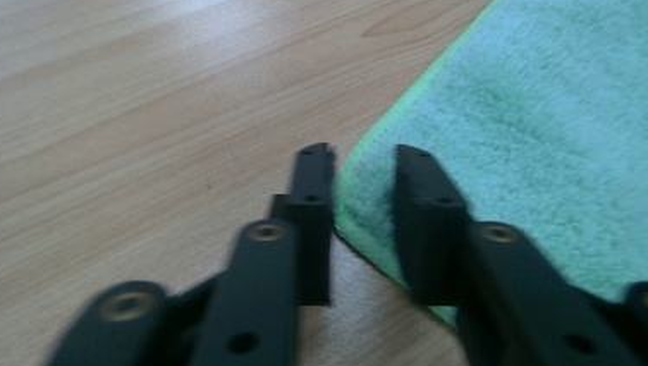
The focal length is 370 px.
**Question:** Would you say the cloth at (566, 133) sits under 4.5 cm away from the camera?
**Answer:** No

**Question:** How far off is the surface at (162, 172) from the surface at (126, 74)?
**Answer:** Approximately 4.5 cm.

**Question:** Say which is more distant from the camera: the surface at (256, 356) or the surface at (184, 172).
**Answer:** The surface at (184, 172) is the farther one.

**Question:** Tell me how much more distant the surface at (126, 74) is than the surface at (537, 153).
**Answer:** Around 3.1 cm, I think.

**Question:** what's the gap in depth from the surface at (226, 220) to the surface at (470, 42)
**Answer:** By about 2.4 cm.

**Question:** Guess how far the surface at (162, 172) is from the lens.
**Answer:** About 11.7 cm.

